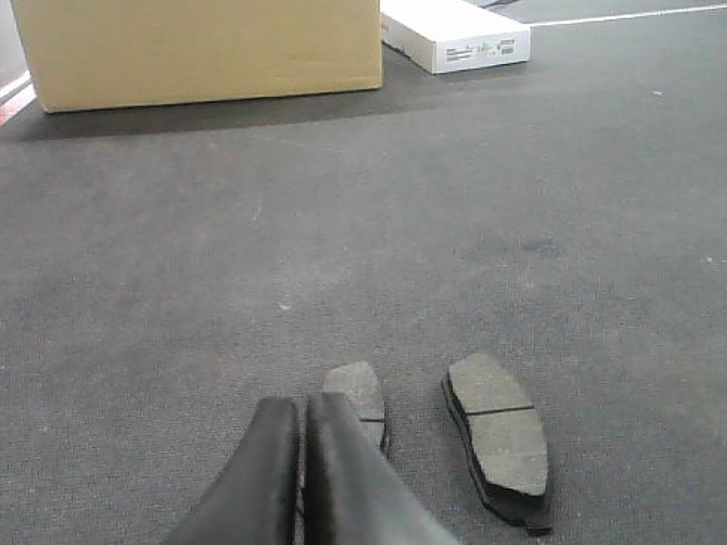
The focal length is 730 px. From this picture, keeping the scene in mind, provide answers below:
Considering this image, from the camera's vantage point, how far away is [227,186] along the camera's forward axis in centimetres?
68.1

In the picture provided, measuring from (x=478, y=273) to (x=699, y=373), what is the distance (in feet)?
0.499

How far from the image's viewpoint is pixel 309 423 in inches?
4.22

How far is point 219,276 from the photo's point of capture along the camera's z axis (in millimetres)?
520

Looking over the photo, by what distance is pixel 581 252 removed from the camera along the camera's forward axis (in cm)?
52.6

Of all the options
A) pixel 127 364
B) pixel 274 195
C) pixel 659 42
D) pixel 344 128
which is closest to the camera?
pixel 127 364

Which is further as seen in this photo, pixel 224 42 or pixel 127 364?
pixel 224 42

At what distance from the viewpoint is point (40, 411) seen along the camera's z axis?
1.273 ft

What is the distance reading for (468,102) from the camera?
34.98 inches

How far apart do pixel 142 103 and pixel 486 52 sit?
18.53 inches

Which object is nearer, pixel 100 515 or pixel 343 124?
pixel 100 515

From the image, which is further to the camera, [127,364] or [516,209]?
[516,209]

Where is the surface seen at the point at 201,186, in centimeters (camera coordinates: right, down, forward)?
(-15.3, -8.1, 68.5)

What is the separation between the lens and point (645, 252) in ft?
1.709

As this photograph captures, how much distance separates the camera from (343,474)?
3.61 inches

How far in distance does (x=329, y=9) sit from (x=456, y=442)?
2.265ft

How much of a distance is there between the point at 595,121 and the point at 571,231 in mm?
279

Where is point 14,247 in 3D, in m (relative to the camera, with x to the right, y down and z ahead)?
(-0.285, -0.020, 0.582)

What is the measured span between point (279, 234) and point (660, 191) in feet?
1.004

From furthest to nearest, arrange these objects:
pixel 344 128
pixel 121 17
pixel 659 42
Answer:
pixel 659 42 > pixel 121 17 > pixel 344 128

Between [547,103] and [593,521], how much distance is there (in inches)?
24.65

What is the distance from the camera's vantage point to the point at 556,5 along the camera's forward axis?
4.763ft

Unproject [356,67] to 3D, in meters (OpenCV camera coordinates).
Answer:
(-0.009, -0.264, 0.947)
